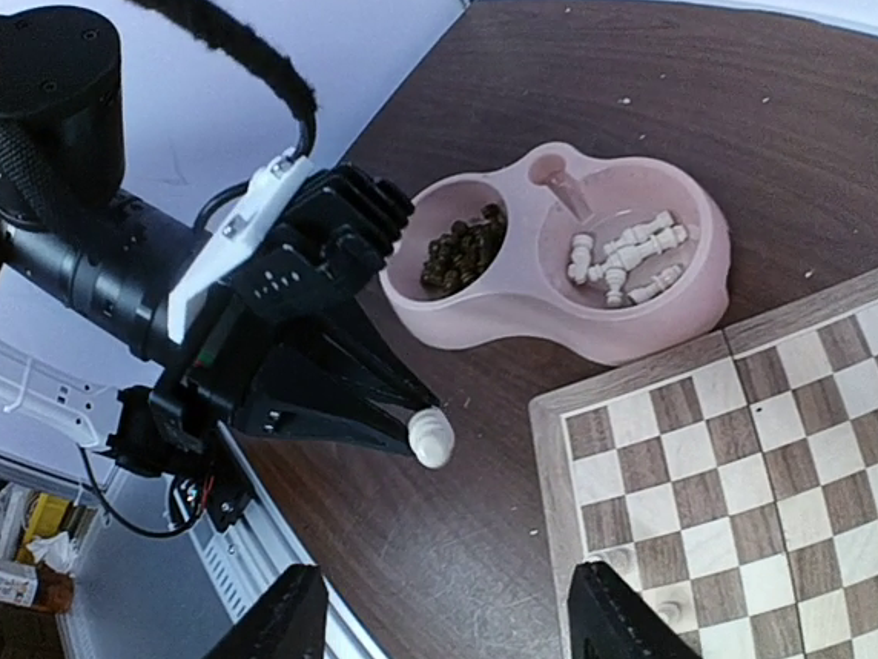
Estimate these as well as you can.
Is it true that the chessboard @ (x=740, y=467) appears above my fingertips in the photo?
Yes
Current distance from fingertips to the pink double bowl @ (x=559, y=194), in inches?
Around 14.1 in
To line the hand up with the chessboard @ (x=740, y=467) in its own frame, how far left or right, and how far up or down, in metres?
Right 0.175 m; down 0.101 m
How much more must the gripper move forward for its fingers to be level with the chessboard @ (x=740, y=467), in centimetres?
Around 14.2 cm
